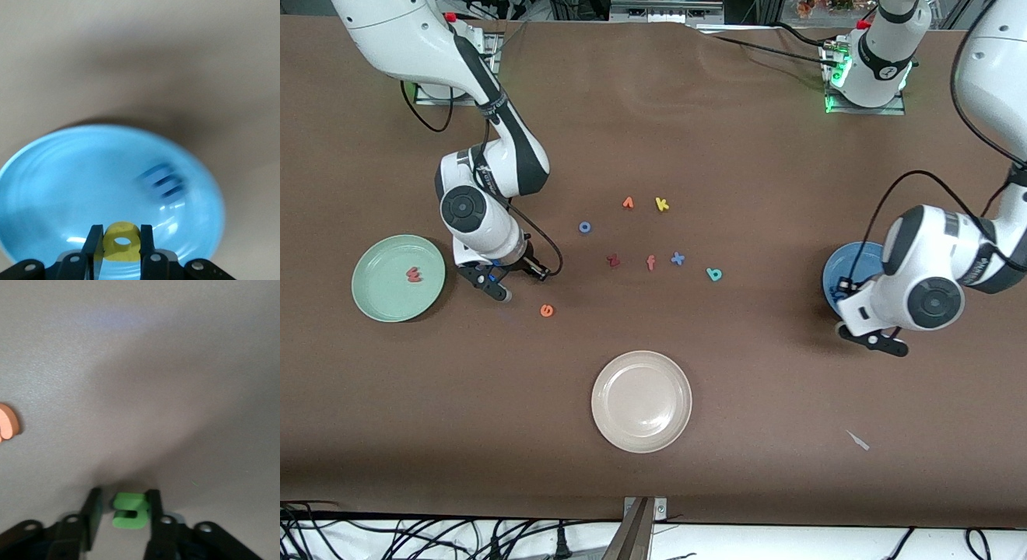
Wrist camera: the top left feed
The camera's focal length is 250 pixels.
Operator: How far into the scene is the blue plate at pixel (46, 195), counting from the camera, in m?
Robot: 0.211 m
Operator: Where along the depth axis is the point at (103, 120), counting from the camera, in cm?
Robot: 19.1 cm
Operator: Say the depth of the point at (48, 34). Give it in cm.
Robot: 16.5 cm
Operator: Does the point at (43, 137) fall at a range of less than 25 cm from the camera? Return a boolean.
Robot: true
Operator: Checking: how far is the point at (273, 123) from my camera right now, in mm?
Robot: 196 mm
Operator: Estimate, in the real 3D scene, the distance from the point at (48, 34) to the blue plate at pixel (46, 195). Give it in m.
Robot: 0.130 m
